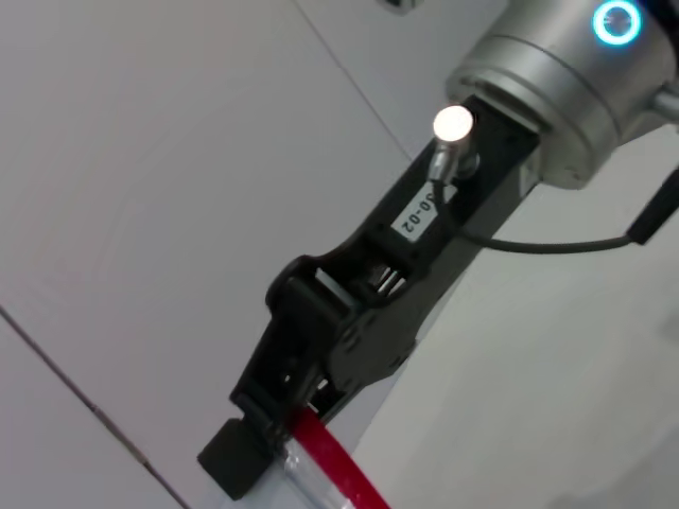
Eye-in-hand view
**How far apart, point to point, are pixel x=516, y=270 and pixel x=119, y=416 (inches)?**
They're about 12.8 inches apart.

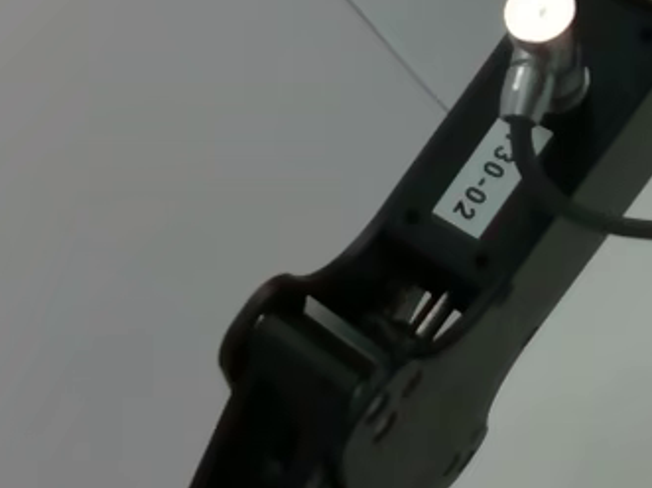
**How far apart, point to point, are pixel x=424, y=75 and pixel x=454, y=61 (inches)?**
They're about 1.1 inches apart.

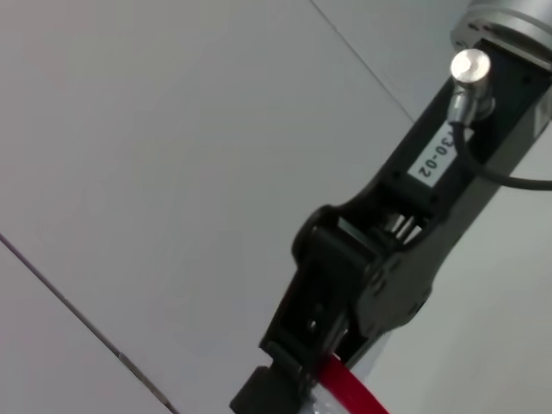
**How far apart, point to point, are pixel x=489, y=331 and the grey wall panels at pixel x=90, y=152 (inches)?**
They're about 11.8 inches apart.

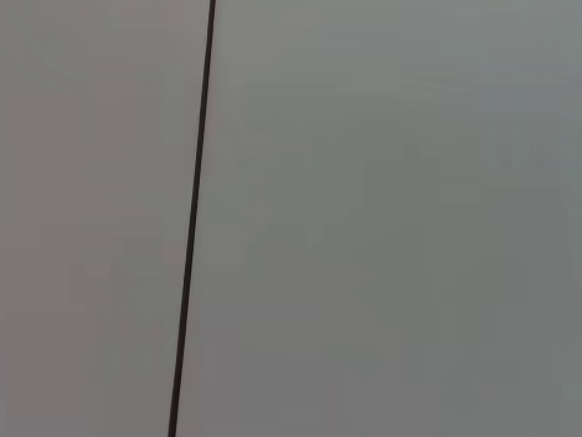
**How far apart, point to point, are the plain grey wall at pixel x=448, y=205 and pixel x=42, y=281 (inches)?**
They're about 9.1 inches apart.

